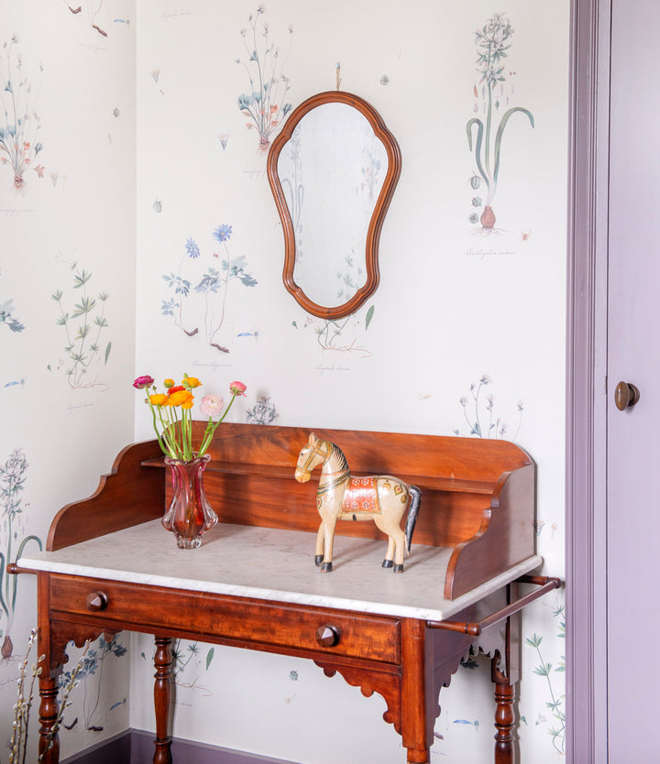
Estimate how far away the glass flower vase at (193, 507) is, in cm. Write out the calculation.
Edges: (185, 462), (191, 549)
True span ~ 20.9 cm
Span in the image = sqrt((191 - 185)**2 + (549 - 462)**2) = 87 px
Focal length ~ 840 px
Depth = focal length * true span / span in the image = 840 * 20.9 / 87 = 201.8 cm
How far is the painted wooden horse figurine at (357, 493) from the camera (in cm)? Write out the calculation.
Edges: (327, 440), (327, 572)
True span ~ 28.4 cm
Span in the image = 572 - 440 = 132 px
Depth = focal length * true span / span in the image = 840 * 28.4 / 132 = 180.7 cm
